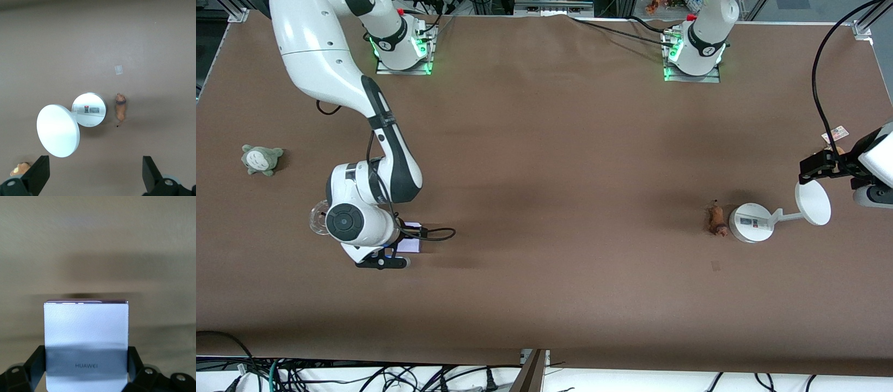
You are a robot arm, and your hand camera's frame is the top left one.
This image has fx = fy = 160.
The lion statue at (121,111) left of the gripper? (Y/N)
N.
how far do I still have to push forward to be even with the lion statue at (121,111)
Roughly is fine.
About 35cm.
